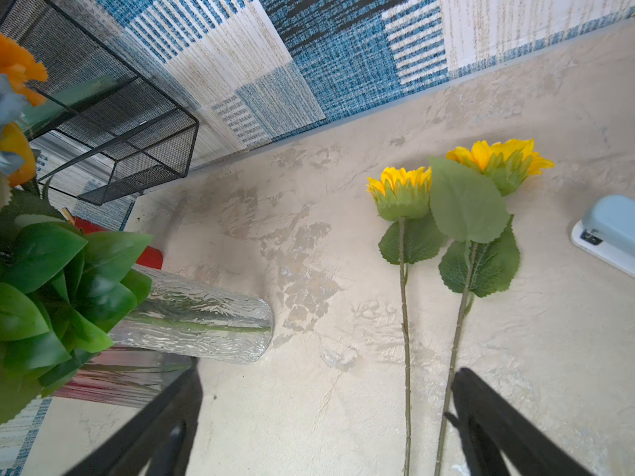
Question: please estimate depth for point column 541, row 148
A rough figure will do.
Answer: ~28 centimeters

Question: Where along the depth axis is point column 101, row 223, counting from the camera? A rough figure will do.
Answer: ~75 centimeters

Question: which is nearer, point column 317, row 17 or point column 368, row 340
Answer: point column 368, row 340

